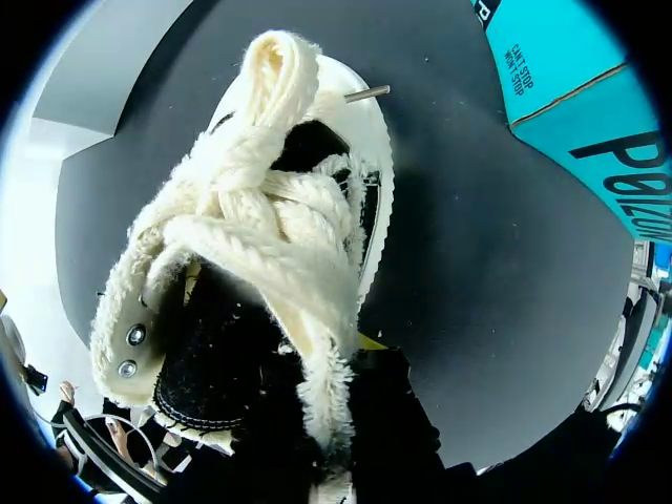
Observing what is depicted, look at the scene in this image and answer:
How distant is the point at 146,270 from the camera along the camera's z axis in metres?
0.06

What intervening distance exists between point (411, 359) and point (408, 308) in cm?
3.9

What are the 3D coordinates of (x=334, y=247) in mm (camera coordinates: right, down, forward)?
(-1, -1, 72)

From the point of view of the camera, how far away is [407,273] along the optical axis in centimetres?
12.3

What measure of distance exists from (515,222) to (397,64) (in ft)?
0.44

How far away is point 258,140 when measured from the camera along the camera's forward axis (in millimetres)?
65

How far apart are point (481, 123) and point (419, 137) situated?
52 mm

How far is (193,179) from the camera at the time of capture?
6.1 cm

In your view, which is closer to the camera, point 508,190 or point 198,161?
point 198,161

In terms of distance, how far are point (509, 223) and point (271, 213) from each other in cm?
14.3

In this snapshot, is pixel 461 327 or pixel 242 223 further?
pixel 461 327

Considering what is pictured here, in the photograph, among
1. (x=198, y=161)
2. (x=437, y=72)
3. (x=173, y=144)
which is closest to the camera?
(x=198, y=161)

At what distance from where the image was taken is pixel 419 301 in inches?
4.89

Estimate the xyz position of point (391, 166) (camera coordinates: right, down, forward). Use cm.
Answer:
(3.0, -4.6, 11.5)

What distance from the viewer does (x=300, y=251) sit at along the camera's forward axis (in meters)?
0.07

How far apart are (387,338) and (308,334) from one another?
0.08 metres

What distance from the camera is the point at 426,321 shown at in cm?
12.5

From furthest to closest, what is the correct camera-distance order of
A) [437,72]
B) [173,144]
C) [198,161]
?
1. [173,144]
2. [437,72]
3. [198,161]

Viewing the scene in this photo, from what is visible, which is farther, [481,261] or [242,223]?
[481,261]

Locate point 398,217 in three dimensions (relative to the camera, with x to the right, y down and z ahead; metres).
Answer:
(0.034, -0.018, 0.120)

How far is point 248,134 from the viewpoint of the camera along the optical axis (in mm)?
64

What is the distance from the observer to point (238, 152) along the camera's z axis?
62 mm

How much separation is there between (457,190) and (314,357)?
4.60 inches
